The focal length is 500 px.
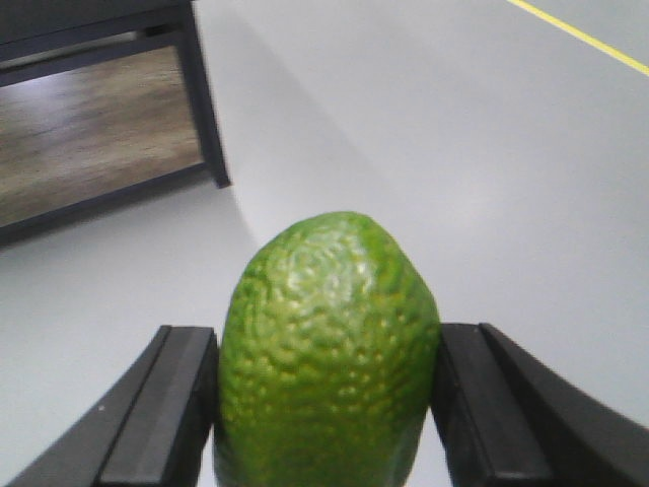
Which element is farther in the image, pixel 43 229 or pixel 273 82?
pixel 273 82

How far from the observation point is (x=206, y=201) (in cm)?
165.5

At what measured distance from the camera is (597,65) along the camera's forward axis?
220.8cm

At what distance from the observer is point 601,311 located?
1.33 m

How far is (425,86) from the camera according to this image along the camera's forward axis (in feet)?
6.98

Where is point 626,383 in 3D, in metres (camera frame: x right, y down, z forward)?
(0.714, 0.373, 1.196)

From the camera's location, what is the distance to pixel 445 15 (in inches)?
102.39

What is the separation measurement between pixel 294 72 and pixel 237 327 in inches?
87.78

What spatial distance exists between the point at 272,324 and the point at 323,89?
2106 millimetres

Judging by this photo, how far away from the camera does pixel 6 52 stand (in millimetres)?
1105

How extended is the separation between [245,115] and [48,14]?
0.97 meters

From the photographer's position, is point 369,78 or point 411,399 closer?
point 411,399

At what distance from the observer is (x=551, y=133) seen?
1.88 metres

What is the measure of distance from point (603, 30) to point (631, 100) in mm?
613

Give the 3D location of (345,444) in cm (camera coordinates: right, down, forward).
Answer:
(0.4, 4.6, 10.5)

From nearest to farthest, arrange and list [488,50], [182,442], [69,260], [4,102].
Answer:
[182,442] → [4,102] → [69,260] → [488,50]

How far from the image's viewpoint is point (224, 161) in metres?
1.62

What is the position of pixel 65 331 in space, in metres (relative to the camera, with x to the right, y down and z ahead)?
(-0.679, 0.277, 1.323)

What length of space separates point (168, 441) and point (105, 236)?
1.60 meters

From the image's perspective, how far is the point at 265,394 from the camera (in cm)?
10.2

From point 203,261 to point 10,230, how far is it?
546 mm

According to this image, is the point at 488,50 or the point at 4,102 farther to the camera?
the point at 488,50

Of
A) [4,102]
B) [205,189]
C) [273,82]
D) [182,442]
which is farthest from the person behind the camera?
[273,82]
